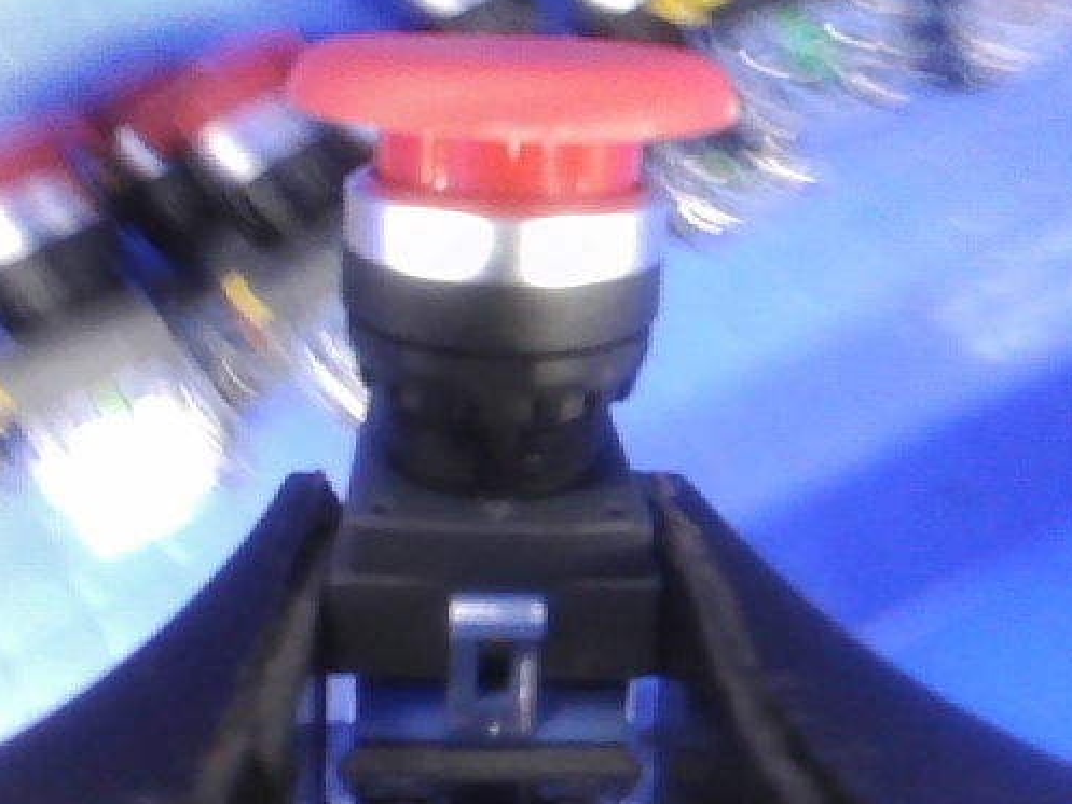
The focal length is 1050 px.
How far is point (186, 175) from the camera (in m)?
0.21
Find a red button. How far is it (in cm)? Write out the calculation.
Location: (505, 119)
Edge pixels: (315, 115), (729, 124)
Span in pixels = sqrt((729 - 315)^2 + (124 - 115)^2) = 414 px
Actual span ≈ 3.4 cm
Depth = focal length * actual span / span in pixels = 1050 * 3.4 / 414 = 8.6 cm
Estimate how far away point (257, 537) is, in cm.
10.0
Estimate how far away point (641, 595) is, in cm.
9.6
